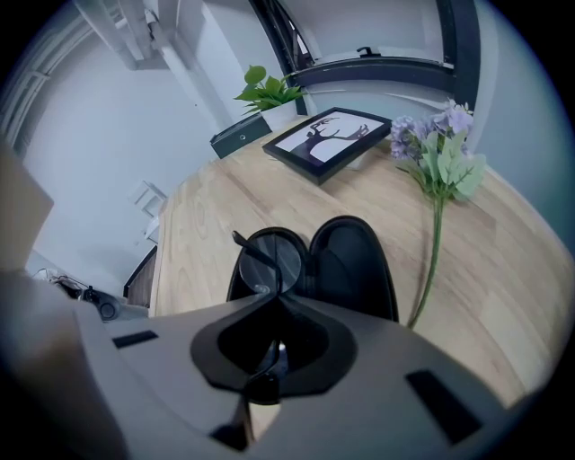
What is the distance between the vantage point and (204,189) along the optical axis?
38.3cm

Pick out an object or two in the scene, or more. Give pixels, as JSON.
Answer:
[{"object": "glasses", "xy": [271, 260]}, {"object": "case", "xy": [355, 265]}]

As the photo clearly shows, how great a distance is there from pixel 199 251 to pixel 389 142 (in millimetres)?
438

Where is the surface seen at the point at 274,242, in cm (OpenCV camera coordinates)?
(-0.8, 1.3, 14.6)

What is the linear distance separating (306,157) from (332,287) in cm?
17.0

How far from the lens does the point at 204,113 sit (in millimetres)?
923

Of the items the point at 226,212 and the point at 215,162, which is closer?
the point at 226,212

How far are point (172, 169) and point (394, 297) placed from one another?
2064 mm

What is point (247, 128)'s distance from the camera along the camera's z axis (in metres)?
0.427

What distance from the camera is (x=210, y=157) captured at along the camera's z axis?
4.989 feet

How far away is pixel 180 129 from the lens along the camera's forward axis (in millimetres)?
1123

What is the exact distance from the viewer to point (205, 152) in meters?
1.442

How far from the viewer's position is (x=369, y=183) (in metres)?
0.177

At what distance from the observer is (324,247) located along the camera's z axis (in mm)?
135

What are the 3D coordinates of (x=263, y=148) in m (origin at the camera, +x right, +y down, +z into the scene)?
(-0.034, -0.155, 0.235)

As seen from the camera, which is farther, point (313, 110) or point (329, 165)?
point (313, 110)

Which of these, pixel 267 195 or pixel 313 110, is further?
pixel 313 110

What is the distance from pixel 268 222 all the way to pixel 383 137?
23.0 cm
